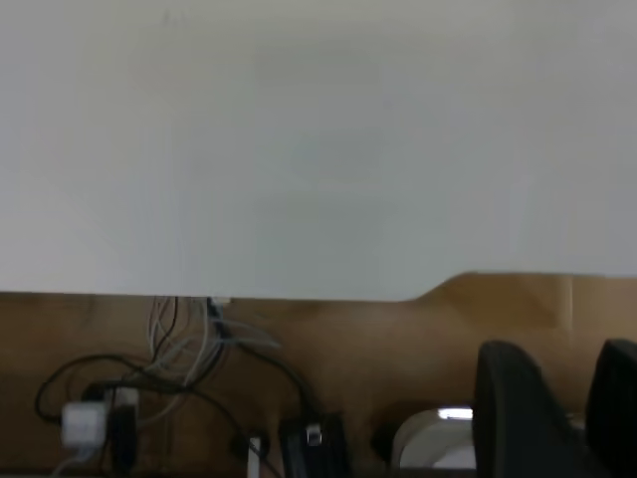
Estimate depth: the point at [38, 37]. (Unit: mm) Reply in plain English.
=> From where the picture was taken, the point at [38, 37] is about 480 mm away.
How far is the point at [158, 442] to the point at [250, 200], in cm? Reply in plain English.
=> The estimated distance from the point at [250, 200] to the point at [158, 442] is 66.6 cm.
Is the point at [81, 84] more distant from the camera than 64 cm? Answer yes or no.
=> No.
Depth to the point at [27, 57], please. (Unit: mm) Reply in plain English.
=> The camera sees the point at [27, 57] at a depth of 478 mm.
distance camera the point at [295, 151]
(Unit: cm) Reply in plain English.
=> Along the camera's viewing axis, the point at [295, 151] is 47.0 cm out.
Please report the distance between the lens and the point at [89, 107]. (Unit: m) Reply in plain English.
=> The camera is separated from the point at [89, 107] by 0.475 m.
